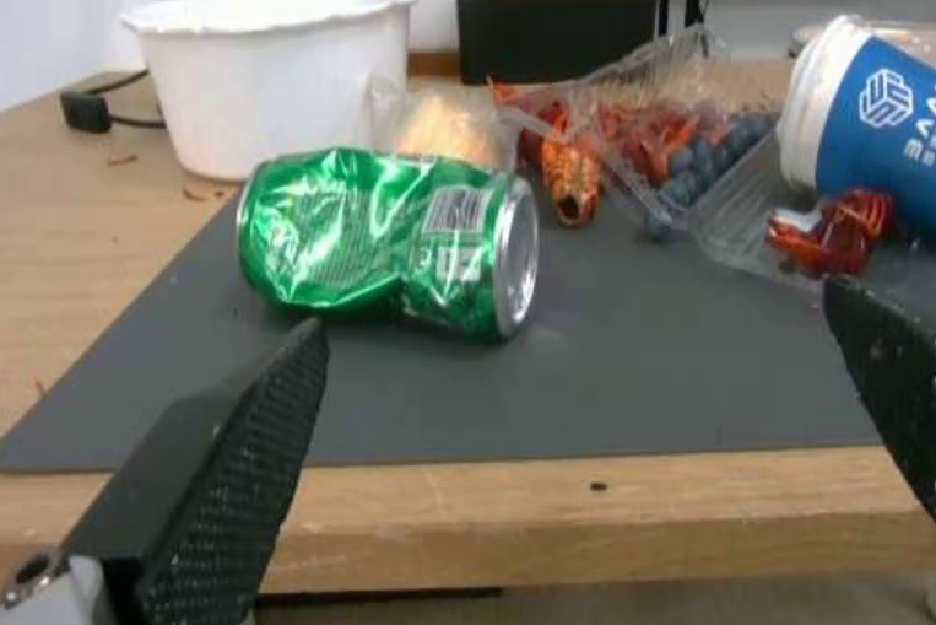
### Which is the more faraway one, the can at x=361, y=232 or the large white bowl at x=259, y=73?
the large white bowl

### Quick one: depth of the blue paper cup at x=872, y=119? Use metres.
0.343 m

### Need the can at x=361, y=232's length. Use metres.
0.145 m

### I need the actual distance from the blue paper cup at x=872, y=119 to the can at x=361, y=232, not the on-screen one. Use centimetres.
29.1 cm

